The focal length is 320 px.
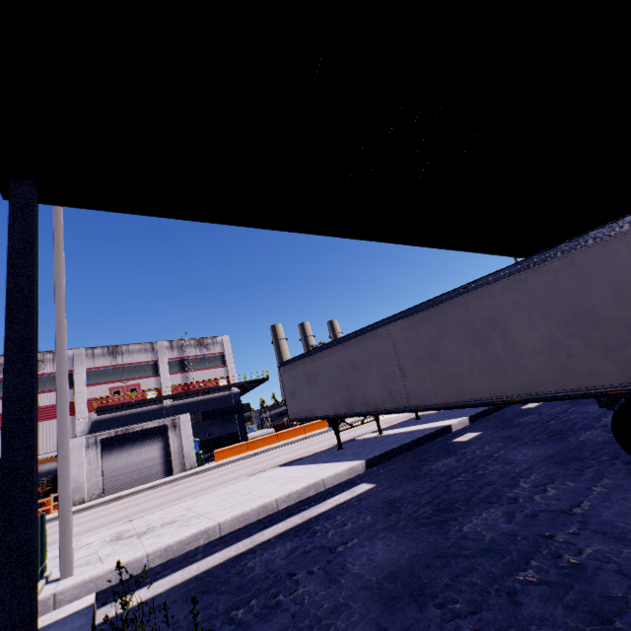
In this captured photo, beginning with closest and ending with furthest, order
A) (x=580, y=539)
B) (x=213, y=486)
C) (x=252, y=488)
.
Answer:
1. (x=580, y=539)
2. (x=252, y=488)
3. (x=213, y=486)

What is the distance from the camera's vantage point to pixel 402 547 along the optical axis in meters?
4.66

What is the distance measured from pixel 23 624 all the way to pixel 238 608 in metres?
2.35

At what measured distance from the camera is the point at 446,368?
811cm

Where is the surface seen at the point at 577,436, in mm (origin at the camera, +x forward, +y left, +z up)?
(7824, -6492, -2995)

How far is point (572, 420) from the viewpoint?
9391 millimetres

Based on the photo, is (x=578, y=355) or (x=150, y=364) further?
(x=150, y=364)

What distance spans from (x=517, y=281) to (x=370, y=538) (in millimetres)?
5699

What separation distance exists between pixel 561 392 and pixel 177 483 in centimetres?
2286

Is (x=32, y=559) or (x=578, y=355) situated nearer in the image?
(x=32, y=559)

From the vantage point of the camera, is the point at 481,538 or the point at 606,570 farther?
the point at 481,538

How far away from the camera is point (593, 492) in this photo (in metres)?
4.93

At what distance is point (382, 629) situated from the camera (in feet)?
10.5

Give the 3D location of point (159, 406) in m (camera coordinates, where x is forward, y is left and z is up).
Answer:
(35.84, 17.75, -10.36)

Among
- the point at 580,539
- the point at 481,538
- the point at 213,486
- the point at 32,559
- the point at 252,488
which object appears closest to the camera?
the point at 32,559

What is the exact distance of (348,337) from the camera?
36.8ft

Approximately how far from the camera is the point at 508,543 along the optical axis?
414cm

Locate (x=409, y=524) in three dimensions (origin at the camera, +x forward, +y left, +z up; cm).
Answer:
(534, -159, -353)

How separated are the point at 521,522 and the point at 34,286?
7257 mm

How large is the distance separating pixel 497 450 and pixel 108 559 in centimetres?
894

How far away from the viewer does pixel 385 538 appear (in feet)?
16.5

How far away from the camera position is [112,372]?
3497cm

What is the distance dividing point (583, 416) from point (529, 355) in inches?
207
